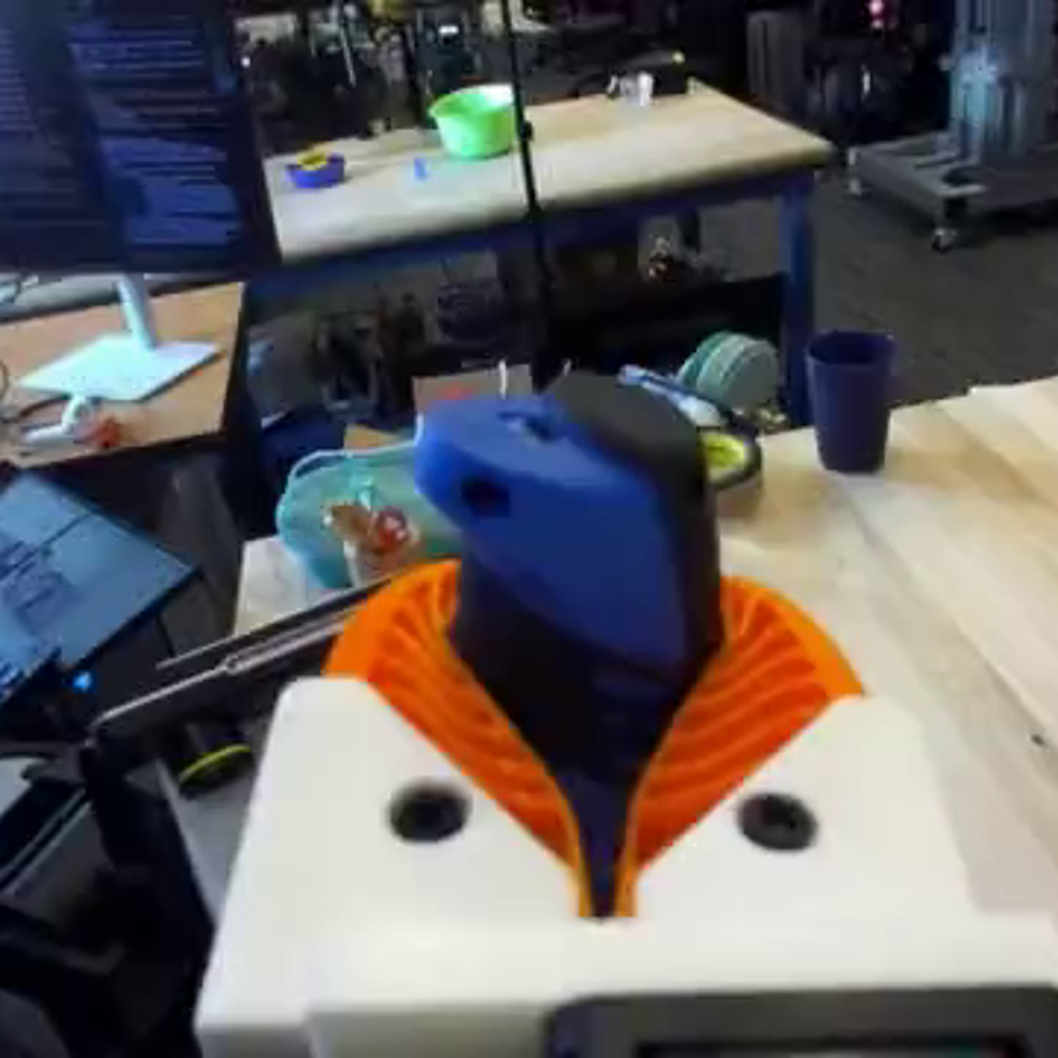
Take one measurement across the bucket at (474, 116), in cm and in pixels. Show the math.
Real size ≈ 17.4 cm
Opposite edges: (438, 129), (514, 116)
Size in pixels = √((514 - 438)² + (129 - 116)²) = 77 px
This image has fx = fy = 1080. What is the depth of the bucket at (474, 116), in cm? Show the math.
Depth = focal length × real size / size in pixels = 1080 × 17.4 / 77 = 244.1 cm
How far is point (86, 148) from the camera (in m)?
1.413
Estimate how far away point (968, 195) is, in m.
3.668
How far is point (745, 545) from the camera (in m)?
0.858
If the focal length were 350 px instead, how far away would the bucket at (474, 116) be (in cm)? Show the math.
Depth = focal length × real size / size in pixels = 350 × 17.4 / 77 = 79.1 cm
